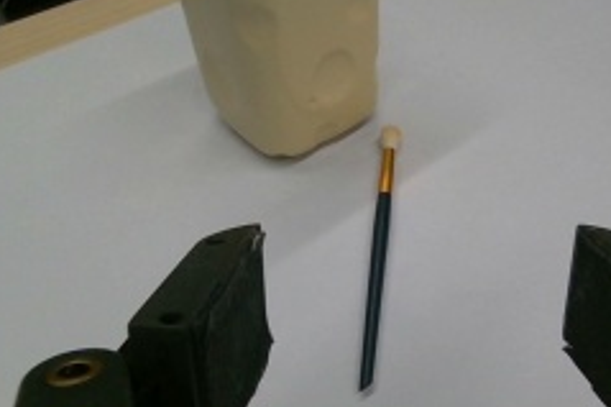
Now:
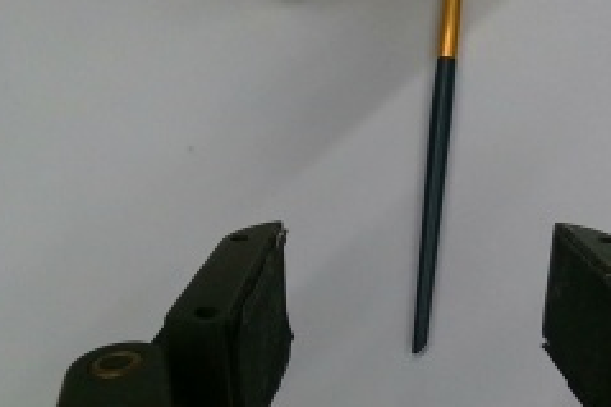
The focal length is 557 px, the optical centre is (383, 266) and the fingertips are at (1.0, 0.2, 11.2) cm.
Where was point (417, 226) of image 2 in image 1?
[363, 301]
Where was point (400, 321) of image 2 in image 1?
[348, 369]
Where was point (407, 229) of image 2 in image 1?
[355, 303]
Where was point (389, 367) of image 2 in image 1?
[340, 406]
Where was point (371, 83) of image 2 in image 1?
[329, 212]
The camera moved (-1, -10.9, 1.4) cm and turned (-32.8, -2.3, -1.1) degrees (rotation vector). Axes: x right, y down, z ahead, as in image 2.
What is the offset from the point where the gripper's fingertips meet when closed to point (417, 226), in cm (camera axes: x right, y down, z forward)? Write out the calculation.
Match in image 1: (363, 301)
Lens distortion: small
With the camera's turn undone = (363, 301) rotated by (32.8, 2.3, 1.1) degrees = (387, -46)
Disparity in y = -46 - 226 = -272 px
Pixels from centre = -46 - 266 = -312 px
Depth = (focal length × move down - pixels from centre × move ahead) / disparity = (557 × (-10.9) - (-312) × 1.4) / (-272) = (-6071.3 - (-436.8)) / (-272) = -5634.5 / (-272) = 20.7 cm
Right of the camera = (x - centre x) × depth / focal length = (417 - 383) × 20.7 / 557 = 1.3 cm
Down from the camera = (y - centre y) × depth / focal length = (226 - 266) × 20.7 / 557 = -1.5 cm
From the fingertips = (right, down, depth) - fingertips = (1.3, -1.5, 20.7) - (1.0, 0.2, 11.2) = (0.3, -1.7, 9.5) cm
Is that point where the fingertips would close? no
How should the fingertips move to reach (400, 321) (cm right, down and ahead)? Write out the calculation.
Match in image 1: (348, 369)
Lens distortion: small
With the camera's turn undone = (348, 369) rotated by (32.8, 2.3, 1.1) degrees = (371, 37)
Disparity in y = 37 - 321 = -284 px
Pixels from centre = 37 - 266 = -229 px
Depth = (focal length × move down - pixels from centre × move ahead) / disparity = (557 × (-10.9) - (-229) × 1.4) / (-284) = (-6071.3 - (-320.6)) / (-284) = -5750.7 / (-284) = 20.2 cm
Right of the camera = (x - centre x) × depth / focal length = (400 - 383) × 20.2 / 557 = 0.6 cm
Down from the camera = (y - centre y) × depth / focal length = (321 - 266) × 20.2 / 557 = 2.0 cm
From the fingertips = (right, down, depth) - fingertips = (0.6, 2.0, 20.2) - (1.0, 0.2, 11.2) = (-0.4, 1.8, 9.0) cm
Is that point where the fingertips would close? no
